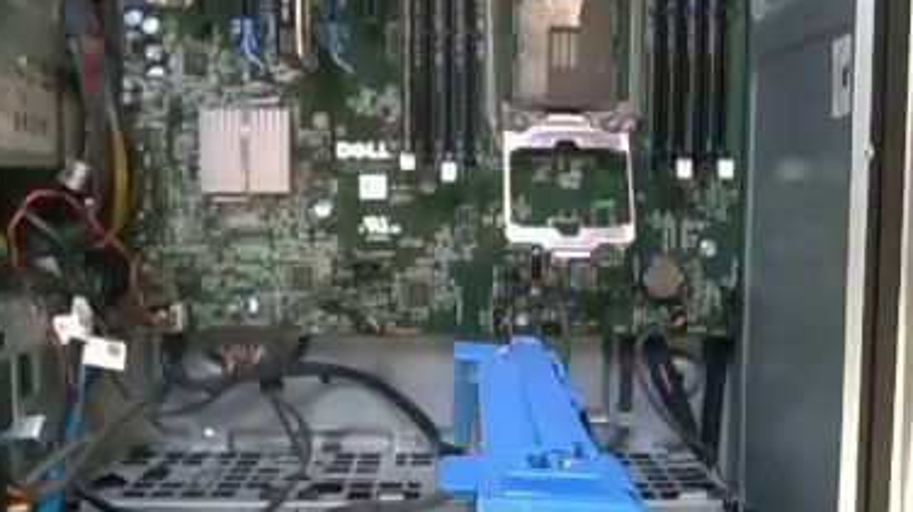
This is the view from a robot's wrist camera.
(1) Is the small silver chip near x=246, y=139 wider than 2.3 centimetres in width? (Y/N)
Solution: Y
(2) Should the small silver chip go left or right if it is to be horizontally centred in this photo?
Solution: Right
